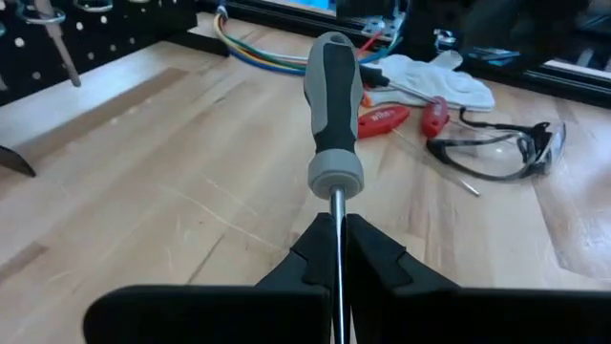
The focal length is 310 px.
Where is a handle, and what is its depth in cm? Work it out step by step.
Pixel: (331, 81)
Edges: (311, 116), (357, 114)
Apparent size = √((357 − 311)² + (116 − 114)²) = 46 px
True size ≈ 1.8 cm
Distance from the camera = focal length × true size / apparent size = 310 × 1.8 / 46 = 12.1 cm
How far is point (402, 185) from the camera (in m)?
0.254
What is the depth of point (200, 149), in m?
0.257
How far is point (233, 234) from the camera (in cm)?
19.9
